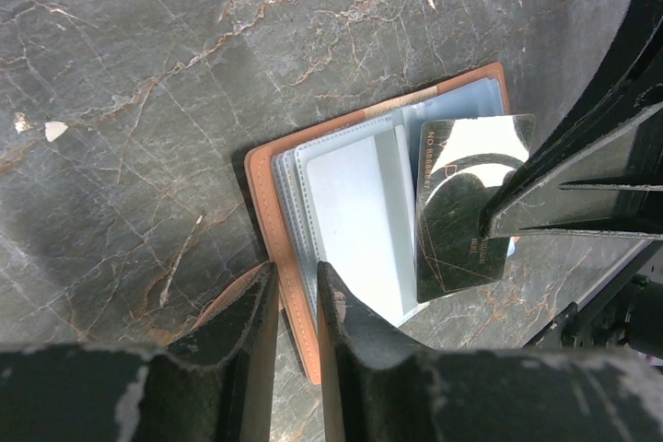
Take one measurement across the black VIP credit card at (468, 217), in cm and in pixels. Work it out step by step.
Physical size ≈ 8.2 cm
Edge pixels: (462, 289), (478, 118)
Apparent size = sqrt((478 - 462)^2 + (289 - 118)^2) = 172 px
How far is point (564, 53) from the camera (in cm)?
24.7
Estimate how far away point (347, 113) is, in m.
0.163
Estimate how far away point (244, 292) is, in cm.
11.1
